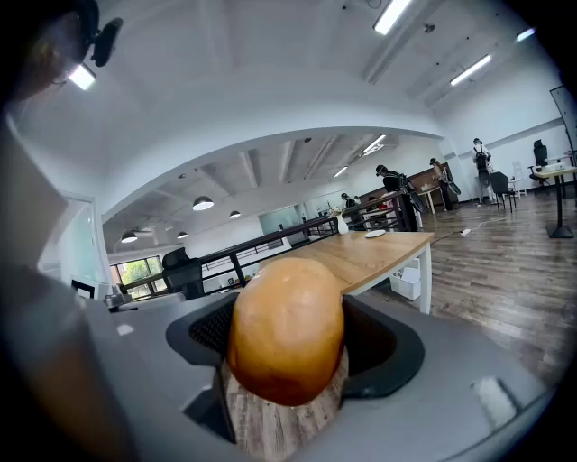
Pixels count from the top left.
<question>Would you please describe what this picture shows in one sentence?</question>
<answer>A gripper holds a rounded golden-brown object in a large, bright room with a wooden-topped table, chairs, a dark railing and a wood-look floor.</answer>
<question>What's the depth to the plate at column 374, row 234 (m)?</question>
<answer>approximately 0.91 meters</answer>
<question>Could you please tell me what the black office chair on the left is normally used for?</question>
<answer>It is normally used for sitting on, usually while working at a desk.</answer>
<question>Out of the point at column 188, row 246 and the spot at column 343, row 224, which is closer in?</question>
<answer>the spot at column 343, row 224</answer>
<question>Measure how far the spot at column 343, row 224 and the plate at column 374, row 234 are from each other. Give it in m.</question>
<answer>approximately 0.45 meters</answer>
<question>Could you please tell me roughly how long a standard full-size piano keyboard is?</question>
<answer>About 1.2 metres</answer>
<question>please estimate depth for the point at column 164, row 189
Give it in m.</question>
<answer>approximately 3.59 meters</answer>
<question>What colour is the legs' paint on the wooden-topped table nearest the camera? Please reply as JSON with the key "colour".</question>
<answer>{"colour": "white"}</answer>
